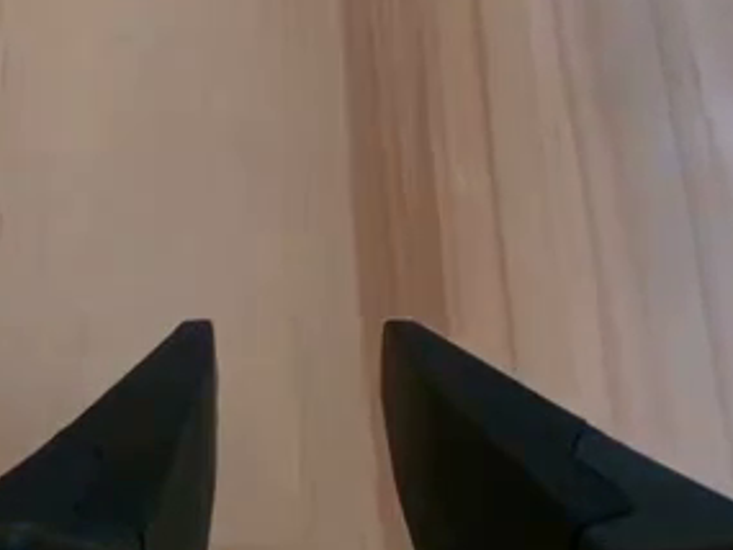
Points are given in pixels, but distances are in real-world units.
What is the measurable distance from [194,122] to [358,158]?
46 millimetres

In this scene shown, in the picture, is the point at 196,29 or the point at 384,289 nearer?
the point at 196,29

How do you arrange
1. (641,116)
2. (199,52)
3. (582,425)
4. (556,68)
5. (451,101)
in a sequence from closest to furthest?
(582,425) < (199,52) < (451,101) < (556,68) < (641,116)

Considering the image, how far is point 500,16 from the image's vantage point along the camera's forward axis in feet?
0.825

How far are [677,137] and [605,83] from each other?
4.0 cm

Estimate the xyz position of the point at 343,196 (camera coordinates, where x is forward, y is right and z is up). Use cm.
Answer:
(19.7, -0.6, 1.8)

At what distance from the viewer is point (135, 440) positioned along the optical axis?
0.232ft

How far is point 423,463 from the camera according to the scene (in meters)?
0.095

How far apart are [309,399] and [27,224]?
0.230ft

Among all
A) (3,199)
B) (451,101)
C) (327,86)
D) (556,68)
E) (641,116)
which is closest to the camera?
(3,199)

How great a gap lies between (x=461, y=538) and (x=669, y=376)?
0.670ft

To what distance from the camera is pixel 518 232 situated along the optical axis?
0.780 feet

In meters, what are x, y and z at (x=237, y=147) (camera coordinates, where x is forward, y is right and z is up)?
(0.180, -0.028, 0.028)

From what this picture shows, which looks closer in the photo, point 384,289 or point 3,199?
point 3,199

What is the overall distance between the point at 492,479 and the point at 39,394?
0.306ft

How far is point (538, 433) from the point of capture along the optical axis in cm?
7.9

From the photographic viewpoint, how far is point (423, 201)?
215mm

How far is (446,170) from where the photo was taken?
0.223 m

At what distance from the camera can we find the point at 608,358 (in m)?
0.254

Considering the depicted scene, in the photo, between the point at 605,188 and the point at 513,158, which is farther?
the point at 605,188

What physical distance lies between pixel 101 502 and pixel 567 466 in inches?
1.47

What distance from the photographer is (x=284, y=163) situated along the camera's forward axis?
0.188 m

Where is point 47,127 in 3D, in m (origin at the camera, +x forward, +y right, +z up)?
(0.151, -0.060, 0.028)
